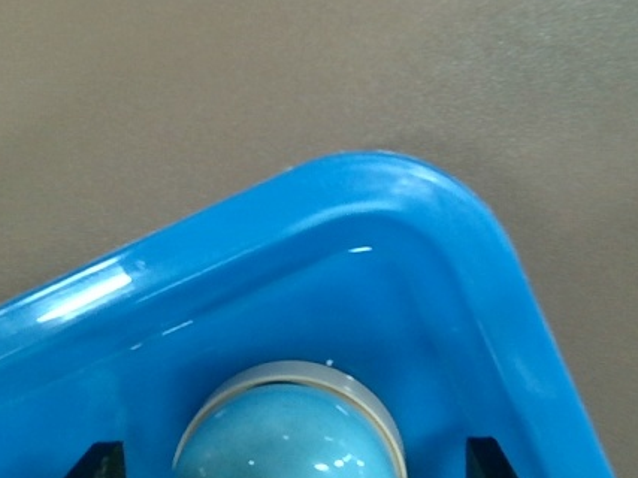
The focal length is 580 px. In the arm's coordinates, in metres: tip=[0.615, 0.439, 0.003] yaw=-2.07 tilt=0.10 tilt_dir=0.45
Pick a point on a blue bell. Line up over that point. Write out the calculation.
Blue bell: pixel (287, 475)
Where the gripper would land: (295, 450)
Error right in the image ≈ 0.003 m
Error up in the image ≈ 0.009 m (measured in the arm's xy plane; from this camera angle, the point appears below the landing spot)
Image right, in the arm's axes = (cos(yaw), sin(yaw)) = (cos(-2.07), sin(-2.07)) = (-0.479, -0.878)
Image up, in the arm's axes = (-sin(yaw), cos(yaw)) = (0.878, -0.479)
Move = error right × image right + error up × image up = 0.003 × (-0.479, -0.878) + 0.009 × (0.878, -0.479) = (0.006, -0.007) m
Goal = tip + move = (0.615, 0.439) + (0.006, -0.007) = (0.621, 0.432) m
Length of the move = √(0.006² + (-0.007)²) = 0.009 m
Lined up before the move (within 0.02 m)? 0.009 < 0.02, so yes
